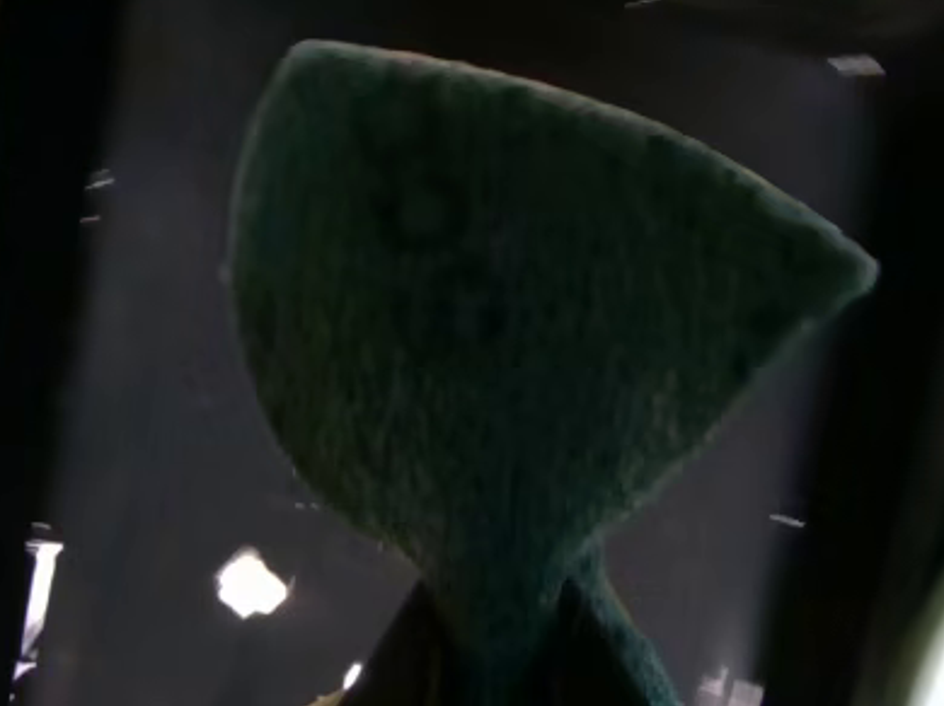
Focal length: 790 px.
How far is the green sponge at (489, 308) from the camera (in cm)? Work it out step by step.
Actual size ≈ 5.6 cm
Endpoints: (258, 115), (677, 465)
Size in the image = sqrt((677 - 258)^2 + (465 - 115)^2) = 546 px
Distance from the camera = focal length * actual size / size in the image = 790 * 5.6 / 546 = 8.1 cm
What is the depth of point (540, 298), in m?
0.075
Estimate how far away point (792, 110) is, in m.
0.186
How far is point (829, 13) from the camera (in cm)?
18.5
